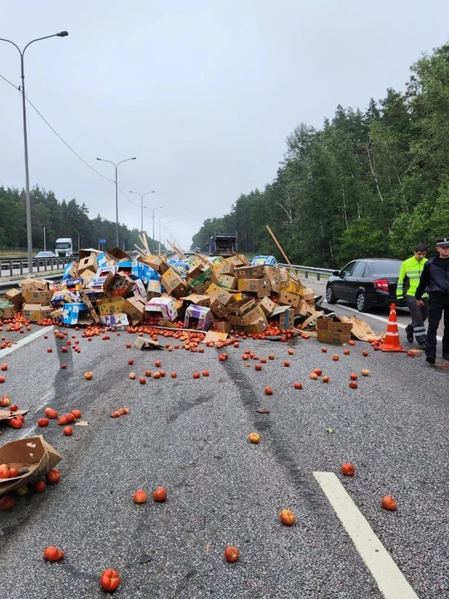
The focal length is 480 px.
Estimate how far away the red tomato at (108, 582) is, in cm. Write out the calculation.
Opposite edges: (109, 568), (109, 593)
Actual size ≈ 11.6 cm
Size in pixels = 593 − 568 = 25 px
Distance = focal length × actual size / size in pixels = 480 × 11.6 / 25 = 222.7 cm
